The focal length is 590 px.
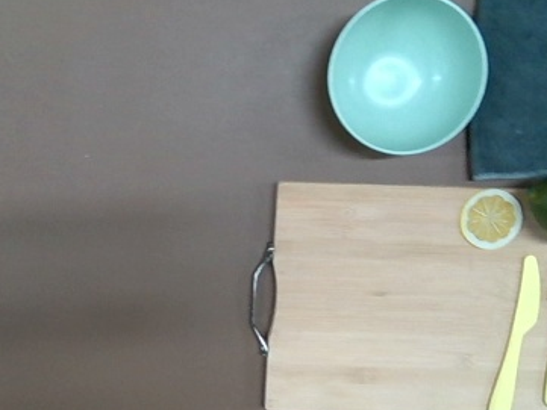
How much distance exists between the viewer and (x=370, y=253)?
0.586m

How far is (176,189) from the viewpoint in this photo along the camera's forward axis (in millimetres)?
567

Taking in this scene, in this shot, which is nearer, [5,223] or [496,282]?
[5,223]

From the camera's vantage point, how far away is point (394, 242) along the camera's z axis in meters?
0.587

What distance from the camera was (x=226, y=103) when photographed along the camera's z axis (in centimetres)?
56.3

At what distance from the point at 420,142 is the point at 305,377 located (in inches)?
10.01

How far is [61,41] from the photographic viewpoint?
1.770 feet

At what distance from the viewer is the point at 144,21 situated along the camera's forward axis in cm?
54.6

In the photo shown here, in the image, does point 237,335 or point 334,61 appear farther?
point 237,335

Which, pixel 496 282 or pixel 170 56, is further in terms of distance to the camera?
pixel 496 282

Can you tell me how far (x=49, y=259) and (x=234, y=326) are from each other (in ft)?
0.650

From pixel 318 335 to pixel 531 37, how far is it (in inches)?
13.34

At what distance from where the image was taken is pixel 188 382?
0.591 m

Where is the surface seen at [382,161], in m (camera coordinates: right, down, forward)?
(0.102, -0.041, 0.586)

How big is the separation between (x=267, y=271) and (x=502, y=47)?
0.298 metres

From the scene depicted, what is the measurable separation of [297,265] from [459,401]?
223 millimetres

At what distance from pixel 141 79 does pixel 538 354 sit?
0.479 m

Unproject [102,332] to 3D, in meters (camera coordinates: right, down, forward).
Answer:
(-0.175, 0.130, 0.576)

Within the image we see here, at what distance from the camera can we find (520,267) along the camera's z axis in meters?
0.602

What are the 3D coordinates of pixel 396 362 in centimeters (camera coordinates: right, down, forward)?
(12.3, 16.0, 60.2)

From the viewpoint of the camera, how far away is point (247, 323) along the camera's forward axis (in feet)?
1.934
